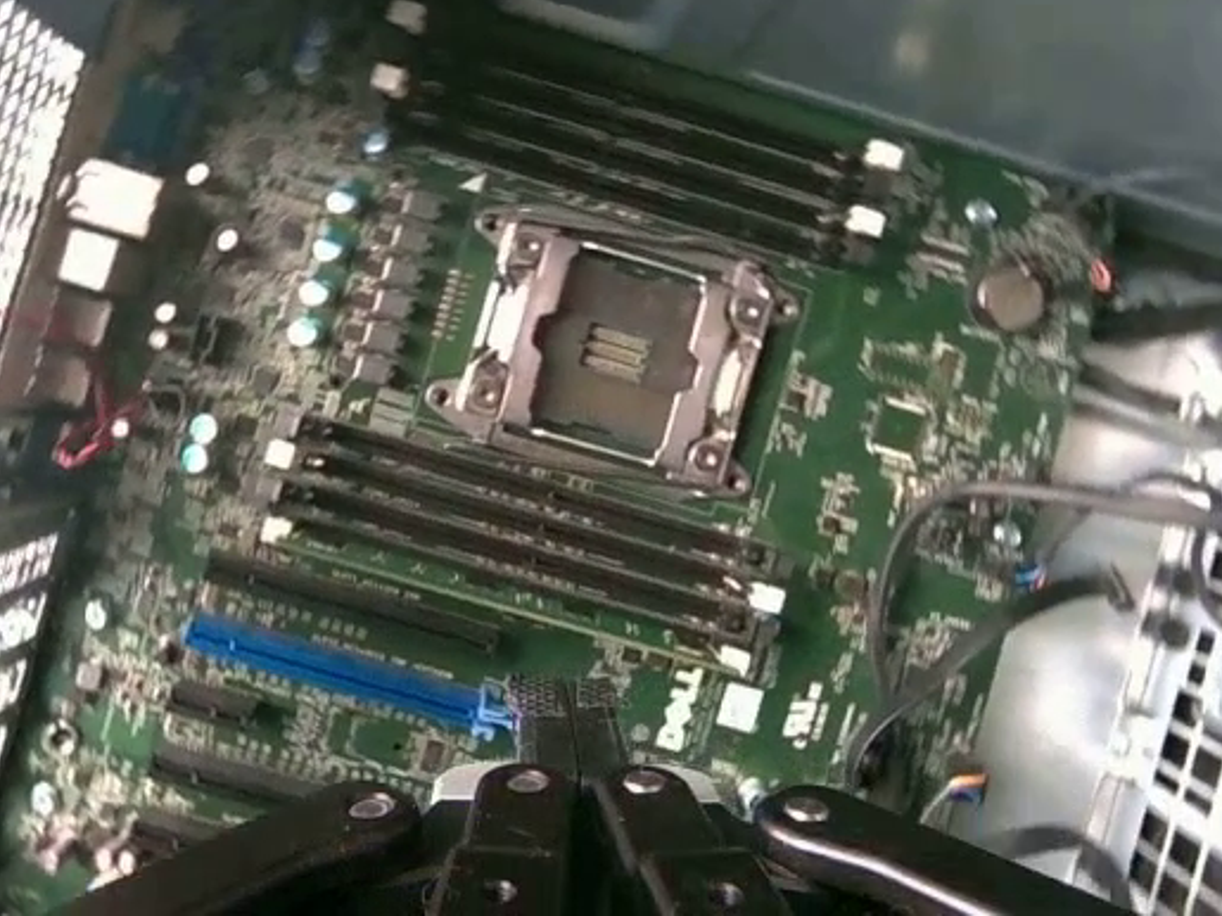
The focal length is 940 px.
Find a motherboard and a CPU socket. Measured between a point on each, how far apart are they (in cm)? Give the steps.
Motherboard: at (546, 352), depth ≈ 28.9 cm
CPU socket: at (620, 345), depth ≈ 29.0 cm
Gap in the image plane ≈ 2.3 cm
Depth gap = 29.0 - 28.9 = 0.1 cm
Total distance = √(gap in the image plane² + depth gap²) = √(2.3² + 0.1²) = 2.3 cm
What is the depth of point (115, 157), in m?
0.28
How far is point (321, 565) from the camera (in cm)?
28.9
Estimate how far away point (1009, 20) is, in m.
0.21
